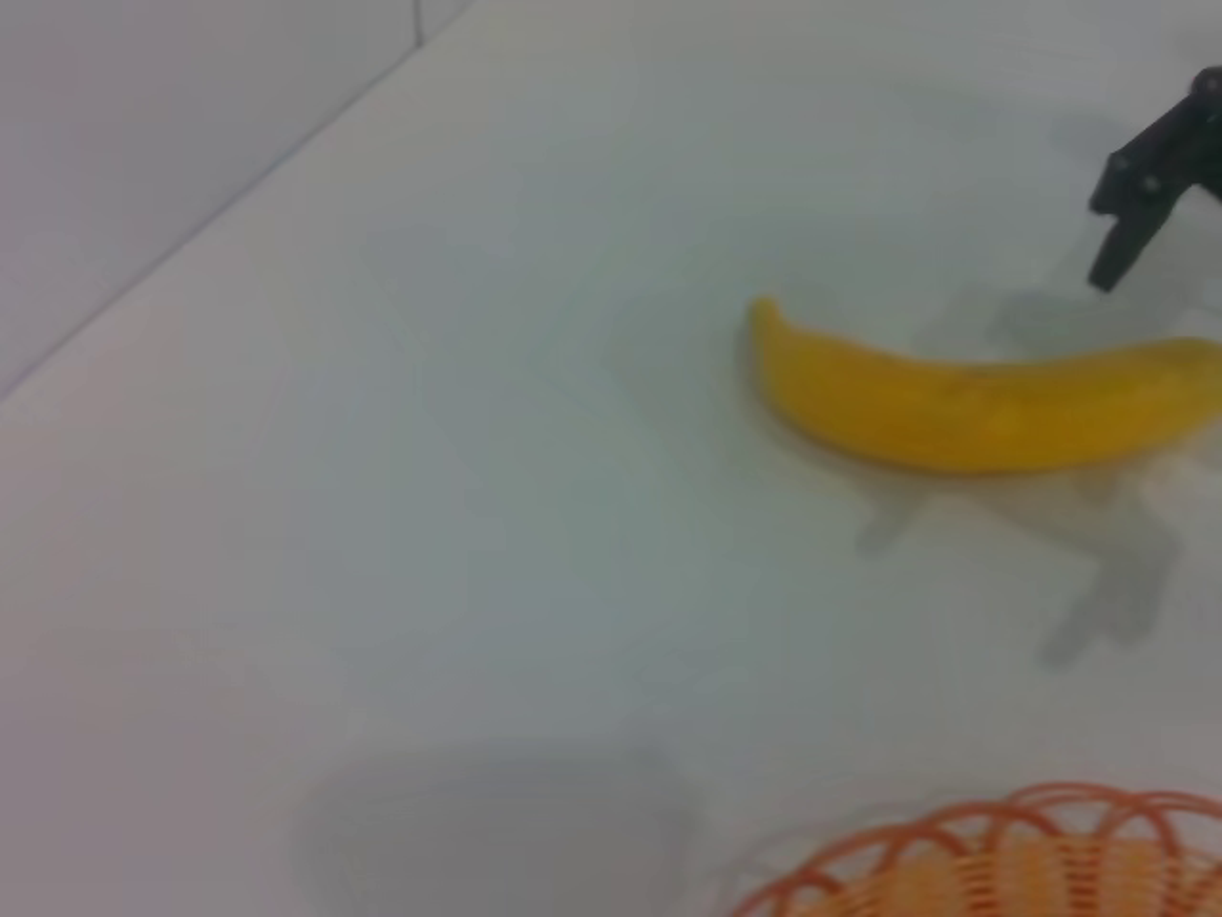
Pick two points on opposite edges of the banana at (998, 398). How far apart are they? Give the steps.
True size ≈ 17.3 cm
Endpoints: (758, 376), (1208, 418)
Apparent size = √((1208 − 758)² + (418 − 376)²) = 452 px
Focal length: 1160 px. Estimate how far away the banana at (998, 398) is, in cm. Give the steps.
Depth = focal length × true size / apparent size = 1160 × 17.3 / 452 = 44.4 cm
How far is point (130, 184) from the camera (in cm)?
50.7
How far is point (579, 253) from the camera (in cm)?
55.3
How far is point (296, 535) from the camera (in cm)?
43.0
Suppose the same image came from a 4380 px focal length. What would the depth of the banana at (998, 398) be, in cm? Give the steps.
Depth = focal length × true size / apparent size = 4380 × 17.3 / 452 = 167.6 cm
